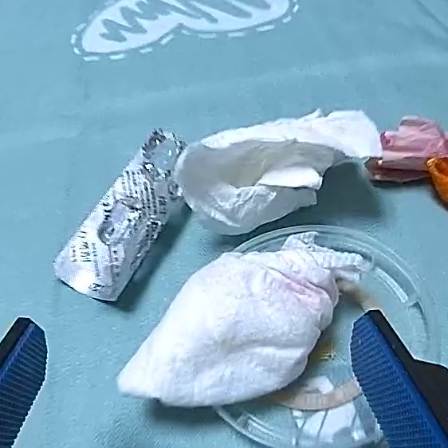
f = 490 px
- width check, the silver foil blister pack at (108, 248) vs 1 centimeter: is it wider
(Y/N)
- Y
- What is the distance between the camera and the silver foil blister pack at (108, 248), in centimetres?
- approx. 18.4 centimeters
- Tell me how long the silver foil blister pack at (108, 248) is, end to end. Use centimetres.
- approx. 7.6 centimeters
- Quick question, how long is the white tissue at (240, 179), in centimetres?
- approx. 7.9 centimeters
